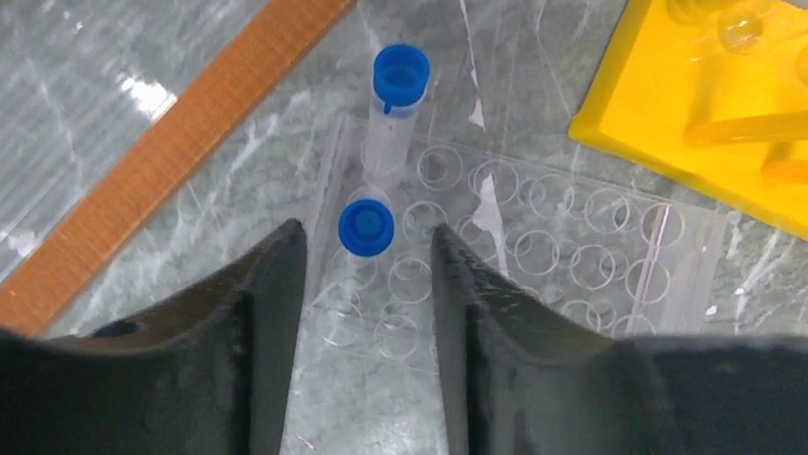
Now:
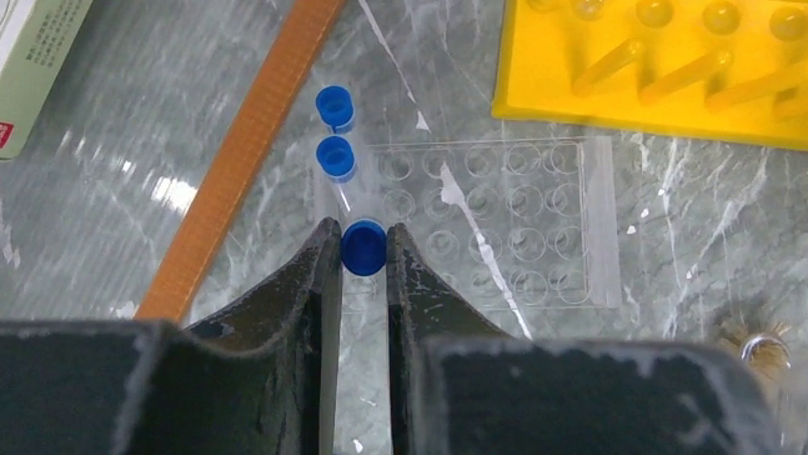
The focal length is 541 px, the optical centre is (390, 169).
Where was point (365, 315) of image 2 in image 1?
[333, 335]
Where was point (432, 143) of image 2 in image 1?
[485, 148]
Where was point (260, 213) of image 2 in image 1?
[235, 167]
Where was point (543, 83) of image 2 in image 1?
[652, 115]
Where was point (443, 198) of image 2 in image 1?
[476, 220]
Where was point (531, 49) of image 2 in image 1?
[651, 66]
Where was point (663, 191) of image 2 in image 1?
[742, 291]
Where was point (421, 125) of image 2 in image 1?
[475, 119]
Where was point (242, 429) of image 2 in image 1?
on the gripper
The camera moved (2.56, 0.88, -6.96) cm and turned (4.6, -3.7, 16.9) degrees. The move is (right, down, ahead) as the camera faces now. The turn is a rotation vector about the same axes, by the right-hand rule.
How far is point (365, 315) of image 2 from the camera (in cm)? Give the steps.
Match in image 1: (333, 335)
Lens distortion: small
Without the rotation = (333, 335) rotated by (-4.6, 3.7, -16.9) degrees = (425, 388)
Shift in y = 388 − 315 = 73 px
Pixels from centre = 388 − 169 = 219 px
Depth = (focal length × move down − pixels from centre × move ahead) / shift = (541 × 0.88 − 219 × (-6.96)) / 73 = (476.08 − (-1524.24)) / 73 = 2000.32 / 73 = 27.4 cm
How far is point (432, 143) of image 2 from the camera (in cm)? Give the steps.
Match in image 1: (485, 148)
Lens distortion: small
Without the rotation = (485, 148) rotated by (-4.6, 3.7, -16.9) degrees = (517, 159)
Shift in x = 517 − 432 = 85 px
Pixels from centre = 517 − 390 = 127 px
Depth = (focal length × move right − pixels from centre × move ahead) / shift = (541 × 2.56 − 127 × (-6.96)) / 85 = (1384.96 − (-883.92)) / 85 = 2268.88 / 85 = 26.7 cm
